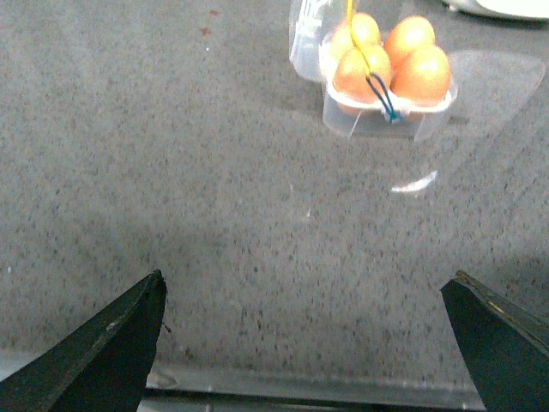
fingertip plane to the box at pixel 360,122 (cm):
18.3
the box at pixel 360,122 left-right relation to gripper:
right
